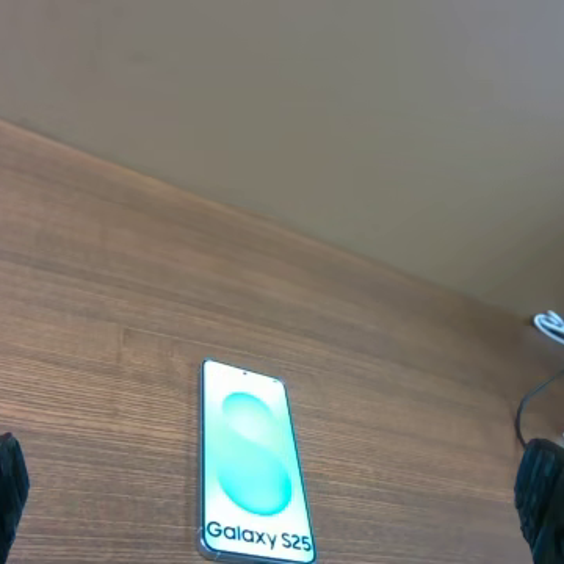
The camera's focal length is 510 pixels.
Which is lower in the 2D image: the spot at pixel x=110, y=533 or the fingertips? The spot at pixel x=110, y=533.
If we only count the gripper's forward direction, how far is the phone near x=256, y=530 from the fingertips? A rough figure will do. 0.12 m.
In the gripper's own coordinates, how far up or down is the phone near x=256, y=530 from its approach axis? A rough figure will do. Down by 0.18 m.
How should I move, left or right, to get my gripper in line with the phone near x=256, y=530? Left.
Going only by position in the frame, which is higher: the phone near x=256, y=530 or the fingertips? The fingertips.
